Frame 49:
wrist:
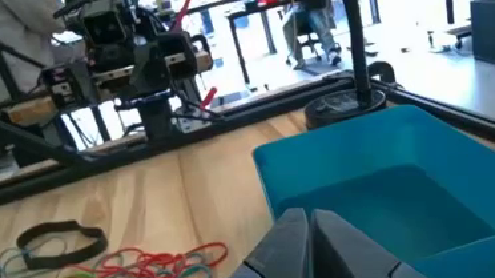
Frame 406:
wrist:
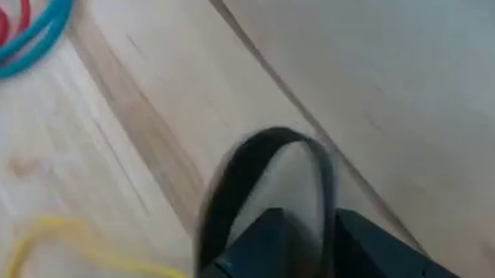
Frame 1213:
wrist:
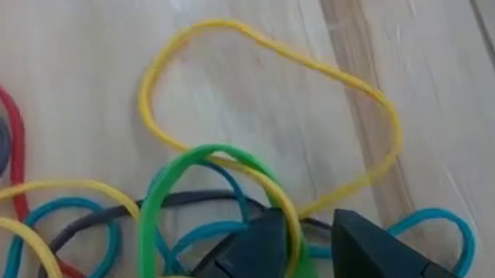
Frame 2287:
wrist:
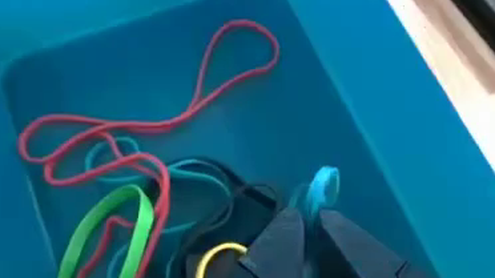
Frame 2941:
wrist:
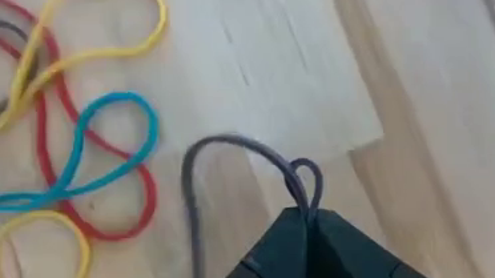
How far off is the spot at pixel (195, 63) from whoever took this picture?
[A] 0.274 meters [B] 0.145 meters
[B]
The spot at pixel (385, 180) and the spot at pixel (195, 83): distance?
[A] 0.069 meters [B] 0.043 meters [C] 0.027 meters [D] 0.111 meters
[A]
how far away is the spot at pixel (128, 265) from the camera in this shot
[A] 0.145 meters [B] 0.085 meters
[A]
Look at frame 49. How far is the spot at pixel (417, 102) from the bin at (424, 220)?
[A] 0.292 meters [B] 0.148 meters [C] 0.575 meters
[A]
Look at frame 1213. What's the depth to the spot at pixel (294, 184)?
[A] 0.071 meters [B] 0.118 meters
[B]
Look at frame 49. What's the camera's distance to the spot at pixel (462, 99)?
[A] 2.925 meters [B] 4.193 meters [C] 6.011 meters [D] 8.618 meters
[A]
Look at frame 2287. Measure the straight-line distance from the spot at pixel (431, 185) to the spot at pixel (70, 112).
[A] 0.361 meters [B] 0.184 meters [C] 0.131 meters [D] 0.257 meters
[B]
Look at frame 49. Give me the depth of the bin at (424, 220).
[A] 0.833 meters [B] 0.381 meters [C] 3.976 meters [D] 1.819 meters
[B]
